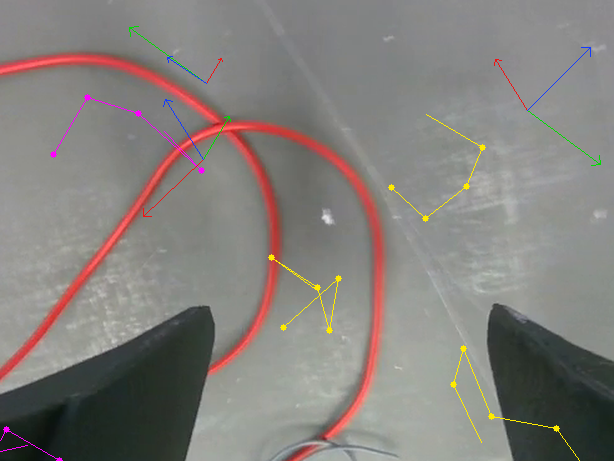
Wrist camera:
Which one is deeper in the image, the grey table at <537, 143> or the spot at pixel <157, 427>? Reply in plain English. When the spot at pixel <157, 427> and the grey table at <537, 143> are compared by camera distance, the farther is the grey table at <537, 143>.
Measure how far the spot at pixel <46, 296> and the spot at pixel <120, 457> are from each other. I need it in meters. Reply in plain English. Measured point to point, the spot at pixel <46, 296> and the spot at pixel <120, 457> are 0.126 metres apart.
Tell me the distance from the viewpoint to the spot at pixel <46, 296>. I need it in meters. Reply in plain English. The camera sees the spot at pixel <46, 296> at a depth of 0.198 metres.
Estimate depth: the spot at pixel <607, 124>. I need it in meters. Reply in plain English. The distance from the camera to the spot at pixel <607, 124> is 0.187 metres.
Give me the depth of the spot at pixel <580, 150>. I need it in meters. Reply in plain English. In camera coordinates, the spot at pixel <580, 150> has a depth of 0.189 metres.
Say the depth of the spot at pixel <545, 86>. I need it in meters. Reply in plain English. In camera coordinates, the spot at pixel <545, 86> has a depth of 0.183 metres.
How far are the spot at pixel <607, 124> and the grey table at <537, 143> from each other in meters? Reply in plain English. A string stretched from the spot at pixel <607, 124> to the grey table at <537, 143> would measure 0.029 metres.
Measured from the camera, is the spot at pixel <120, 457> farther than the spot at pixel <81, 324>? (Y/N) N
